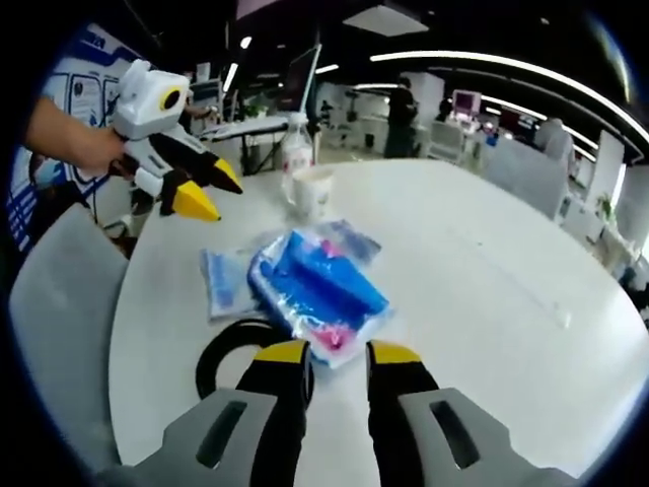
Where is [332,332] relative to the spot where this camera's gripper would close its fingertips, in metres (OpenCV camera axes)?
(-0.014, 0.017, 0.045)

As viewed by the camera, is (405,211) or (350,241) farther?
(405,211)

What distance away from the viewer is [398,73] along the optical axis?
367.5 cm

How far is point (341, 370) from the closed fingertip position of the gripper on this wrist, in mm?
67

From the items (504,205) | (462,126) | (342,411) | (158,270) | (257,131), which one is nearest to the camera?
(342,411)

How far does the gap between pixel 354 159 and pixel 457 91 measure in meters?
2.231

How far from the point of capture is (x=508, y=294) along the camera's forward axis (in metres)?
0.235

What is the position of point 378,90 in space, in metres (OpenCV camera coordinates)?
(1.036, -3.699, 4.033)

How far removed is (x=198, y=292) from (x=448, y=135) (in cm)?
289.6

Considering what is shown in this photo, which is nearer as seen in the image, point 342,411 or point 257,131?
point 342,411

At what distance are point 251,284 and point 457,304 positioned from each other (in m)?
0.249

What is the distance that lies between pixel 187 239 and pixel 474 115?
3.638m

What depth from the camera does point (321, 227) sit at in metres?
0.327

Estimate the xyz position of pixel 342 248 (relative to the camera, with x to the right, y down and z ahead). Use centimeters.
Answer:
(1.0, 0.1, 29.2)

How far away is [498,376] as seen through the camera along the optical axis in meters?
0.144

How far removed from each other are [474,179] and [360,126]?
431.7 cm

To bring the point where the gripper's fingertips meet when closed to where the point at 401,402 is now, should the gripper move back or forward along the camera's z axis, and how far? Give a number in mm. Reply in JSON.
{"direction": "back", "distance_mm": 73}

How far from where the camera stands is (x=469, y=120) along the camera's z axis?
2356 mm

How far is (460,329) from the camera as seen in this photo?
0.199 meters

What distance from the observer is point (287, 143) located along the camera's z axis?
0.345 m

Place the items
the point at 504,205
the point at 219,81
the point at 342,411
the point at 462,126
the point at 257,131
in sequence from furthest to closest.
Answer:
1. the point at 219,81
2. the point at 462,126
3. the point at 504,205
4. the point at 257,131
5. the point at 342,411

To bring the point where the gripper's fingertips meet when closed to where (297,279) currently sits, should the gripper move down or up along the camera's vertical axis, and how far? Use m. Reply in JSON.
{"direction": "up", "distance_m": 0.023}

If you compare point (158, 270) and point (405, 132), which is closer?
point (158, 270)

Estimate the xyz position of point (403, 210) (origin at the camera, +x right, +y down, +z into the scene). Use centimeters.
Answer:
(13.8, -7.4, 41.7)

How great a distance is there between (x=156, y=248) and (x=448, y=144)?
114.90 inches

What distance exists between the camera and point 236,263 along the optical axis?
260 millimetres

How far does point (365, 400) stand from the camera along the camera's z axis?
14.5 centimetres
